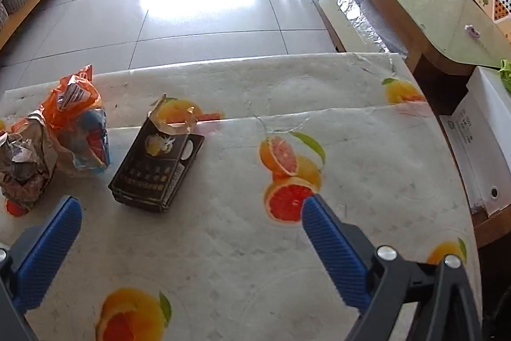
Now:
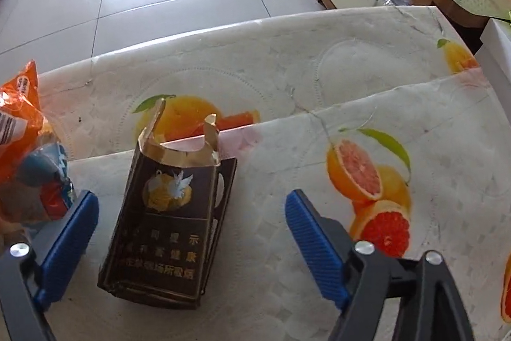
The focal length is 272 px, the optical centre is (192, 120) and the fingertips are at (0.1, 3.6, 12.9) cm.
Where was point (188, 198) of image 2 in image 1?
[169, 150]
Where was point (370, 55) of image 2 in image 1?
[316, 86]
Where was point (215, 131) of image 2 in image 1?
[193, 118]
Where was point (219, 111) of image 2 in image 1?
[201, 110]
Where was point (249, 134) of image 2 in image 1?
[216, 125]
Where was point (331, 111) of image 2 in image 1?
[272, 118]
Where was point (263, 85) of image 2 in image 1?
[231, 99]
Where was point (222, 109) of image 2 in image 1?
[203, 109]
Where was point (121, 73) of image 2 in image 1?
[146, 82]
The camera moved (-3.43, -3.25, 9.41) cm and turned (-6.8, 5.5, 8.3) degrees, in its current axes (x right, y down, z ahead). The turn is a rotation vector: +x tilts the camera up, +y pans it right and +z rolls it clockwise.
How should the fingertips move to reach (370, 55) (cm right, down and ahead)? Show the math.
Same point in image 1: (316, 86)
Lens distortion: too large to triangulate
Depth ≈ 15.3 cm
Right of the camera ≈ 12.2 cm
Down from the camera ≈ -4.4 cm
From the fingertips = (right, down, depth) - fingertips = (12.2, -4.4, 15.3) - (0.1, 3.6, 12.9) = (12.1, -8.0, 2.4) cm
Between the fingers? no
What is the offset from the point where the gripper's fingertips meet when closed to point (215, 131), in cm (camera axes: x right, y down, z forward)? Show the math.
Same point in image 1: (193, 118)
Lens distortion: small
With the camera's turn undone = (193, 118) rotated by (6.8, -5.5, -8.3) degrees = (164, 87)
Shift in x = 164 - 215 = -51 px
Pixels from centre = 164 - 192 = -28 px
Depth = (focal length · move right - pixels from centre · move ahead) / shift = (272 · (-3.43) - (-28) · 9.41) / (-51) = (-932.96 - (-263.48)) / (-51) = -669.48 / (-51) = 13.1 cm
Right of the camera = (x - centre x) · depth / focal length = (215 - 192) · 13.1 / 272 = 1.1 cm
Down from the camera = (y - centre y) · depth / focal length = (131 - 120) · 13.1 / 272 = 0.5 cm
From the fingertips = (right, down, depth) - fingertips = (1.1, 0.5, 13.1) - (0.1, 3.6, 12.9) = (1.0, -3.1, 0.2) cm
Between the fingers? no
